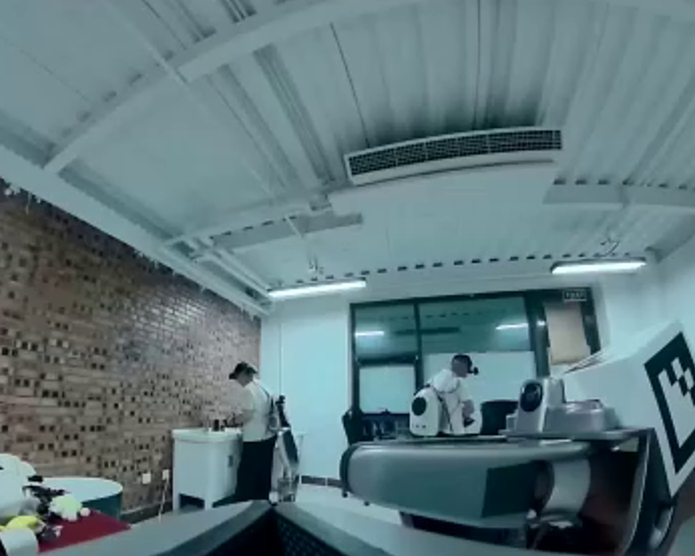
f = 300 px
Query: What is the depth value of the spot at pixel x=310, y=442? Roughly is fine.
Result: ~147 in
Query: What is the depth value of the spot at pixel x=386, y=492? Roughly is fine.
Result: ~4 in
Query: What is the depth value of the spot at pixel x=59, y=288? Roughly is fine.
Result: ~60 in
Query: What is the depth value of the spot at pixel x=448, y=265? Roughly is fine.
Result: ~165 in
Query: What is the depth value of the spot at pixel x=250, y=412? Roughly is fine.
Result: ~97 in
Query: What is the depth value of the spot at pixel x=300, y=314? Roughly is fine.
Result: ~180 in
